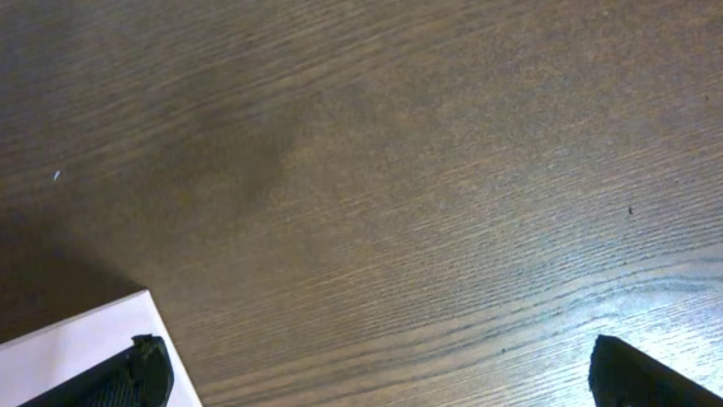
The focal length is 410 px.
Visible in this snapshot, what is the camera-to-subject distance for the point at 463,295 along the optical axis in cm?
22.3

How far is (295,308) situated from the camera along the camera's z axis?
230mm

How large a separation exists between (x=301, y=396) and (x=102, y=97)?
0.203 m

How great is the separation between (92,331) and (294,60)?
0.188m

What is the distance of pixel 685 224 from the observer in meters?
0.214

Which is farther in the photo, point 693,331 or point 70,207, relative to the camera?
point 70,207

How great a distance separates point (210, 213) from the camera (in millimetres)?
232

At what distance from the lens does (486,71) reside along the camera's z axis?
220 mm

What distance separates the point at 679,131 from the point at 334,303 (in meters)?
0.206

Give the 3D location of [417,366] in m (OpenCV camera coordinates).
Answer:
(0.031, 0.090, 0.226)

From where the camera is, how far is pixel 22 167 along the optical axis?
0.240 meters

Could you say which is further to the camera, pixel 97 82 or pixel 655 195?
pixel 97 82

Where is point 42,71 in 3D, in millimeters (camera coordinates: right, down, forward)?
(-182, -75, 238)

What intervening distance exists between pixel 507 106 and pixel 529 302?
0.106 metres

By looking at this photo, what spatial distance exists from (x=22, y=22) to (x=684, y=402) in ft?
1.081

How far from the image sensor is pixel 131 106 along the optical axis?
0.234 meters

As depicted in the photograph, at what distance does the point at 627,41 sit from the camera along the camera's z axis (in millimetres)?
215

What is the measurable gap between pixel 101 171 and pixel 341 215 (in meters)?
0.140

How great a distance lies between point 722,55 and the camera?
0.693 feet

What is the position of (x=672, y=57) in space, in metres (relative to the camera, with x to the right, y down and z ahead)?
(0.164, -0.077, 0.213)
